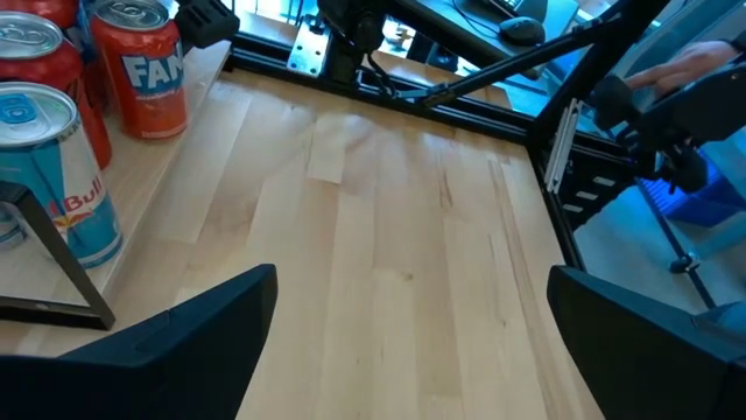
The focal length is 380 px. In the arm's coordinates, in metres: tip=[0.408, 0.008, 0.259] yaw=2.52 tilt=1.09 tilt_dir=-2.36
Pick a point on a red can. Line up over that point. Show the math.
Red can: at (40, 57)
Going straight down, the gripper lands: below the image
Gap right in the image ≈ -0.217 m
Gap up in the image ≈ 0.186 m
Image right, in the arm's axes = (cos(yaw), sin(yaw)) = (cos(2.52), sin(2.52)) = (-0.813, 0.582)
Image up, in the arm's axes = (-sin(yaw), cos(yaw)) = (-0.582, -0.813)
Move = gap right × image right + gap up × image up = -0.217 × (-0.813, 0.582) + 0.186 × (-0.582, -0.813) = (0.068, -0.278) m
New position = tip + move = (0.408, 0.008) + (0.068, -0.278) = (0.476, -0.270) m
Length of the move = √(0.068² + (-0.278)²) = 0.286 m
Lined up before moving (within 0.02 m)? 0.286 ≥ 0.02, so no
